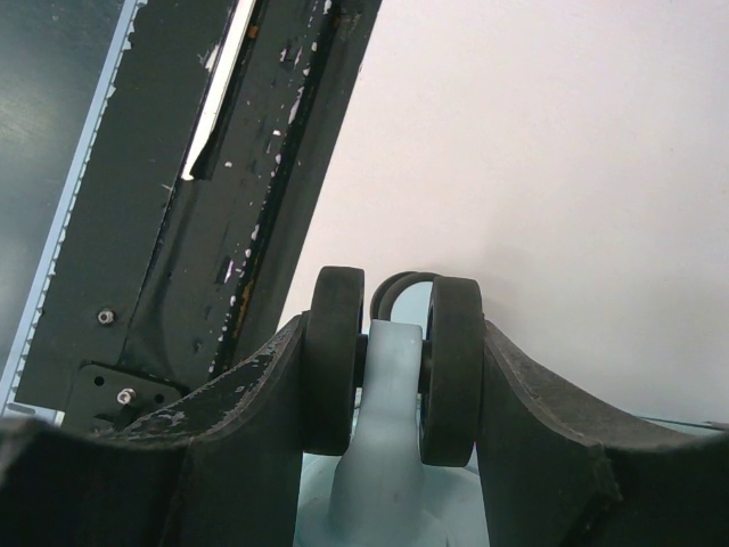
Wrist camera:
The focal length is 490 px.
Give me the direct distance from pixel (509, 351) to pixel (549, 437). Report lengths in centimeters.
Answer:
4 cm.
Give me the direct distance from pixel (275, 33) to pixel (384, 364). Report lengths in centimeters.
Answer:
29 cm.
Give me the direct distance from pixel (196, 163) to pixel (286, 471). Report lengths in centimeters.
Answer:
27 cm.
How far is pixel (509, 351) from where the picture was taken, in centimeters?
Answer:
11 cm.
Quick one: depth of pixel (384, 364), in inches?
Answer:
5 in.
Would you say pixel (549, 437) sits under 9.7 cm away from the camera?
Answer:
Yes.
